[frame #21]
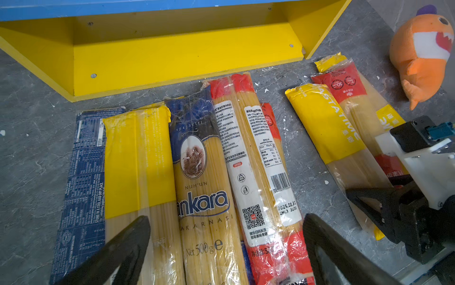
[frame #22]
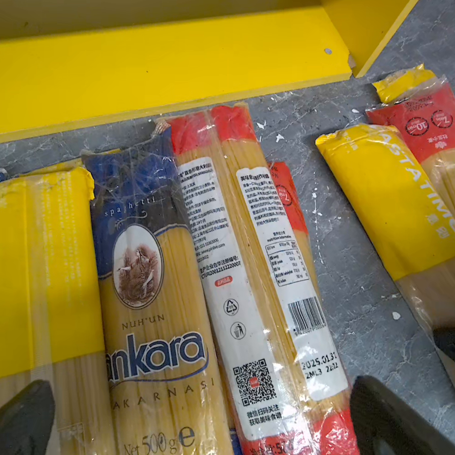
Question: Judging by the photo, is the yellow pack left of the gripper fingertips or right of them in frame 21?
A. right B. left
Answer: A. right

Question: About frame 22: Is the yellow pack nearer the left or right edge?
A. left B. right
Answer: B. right

